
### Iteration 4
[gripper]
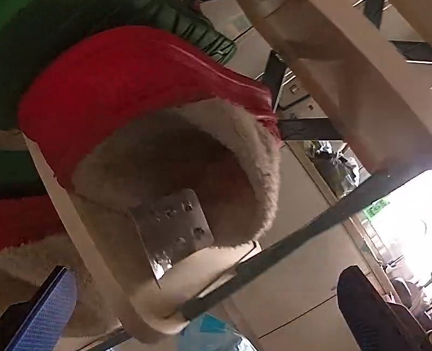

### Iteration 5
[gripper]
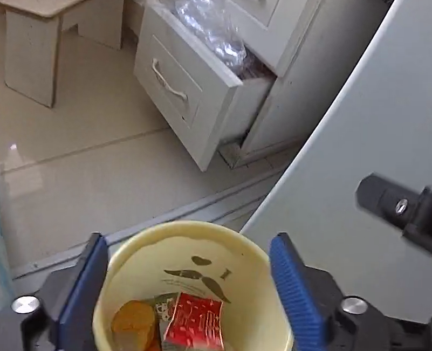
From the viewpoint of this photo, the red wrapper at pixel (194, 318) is 0.4 m away.
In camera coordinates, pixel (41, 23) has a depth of 0.6 m.
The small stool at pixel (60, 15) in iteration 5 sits 0.6 m from the camera.
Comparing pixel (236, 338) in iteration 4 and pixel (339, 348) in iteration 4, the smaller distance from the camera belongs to pixel (236, 338) in iteration 4.
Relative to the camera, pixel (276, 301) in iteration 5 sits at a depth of 0.4 m.
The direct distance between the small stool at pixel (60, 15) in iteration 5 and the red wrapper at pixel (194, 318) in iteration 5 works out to 0.6 m.
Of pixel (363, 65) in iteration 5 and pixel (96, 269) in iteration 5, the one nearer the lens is pixel (96, 269) in iteration 5.
